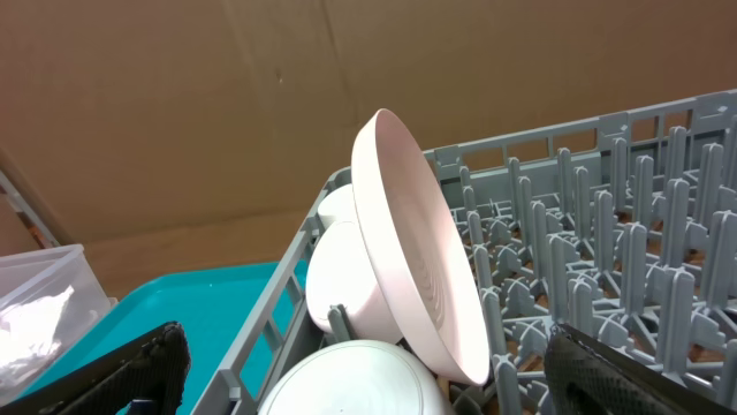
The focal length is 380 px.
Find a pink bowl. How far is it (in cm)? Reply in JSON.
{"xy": [412, 242], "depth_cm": 27.8}
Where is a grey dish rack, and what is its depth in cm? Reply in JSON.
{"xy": [597, 228], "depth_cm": 31.9}
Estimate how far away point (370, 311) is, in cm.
27.1
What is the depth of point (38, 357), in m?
0.43
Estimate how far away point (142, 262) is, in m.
0.67
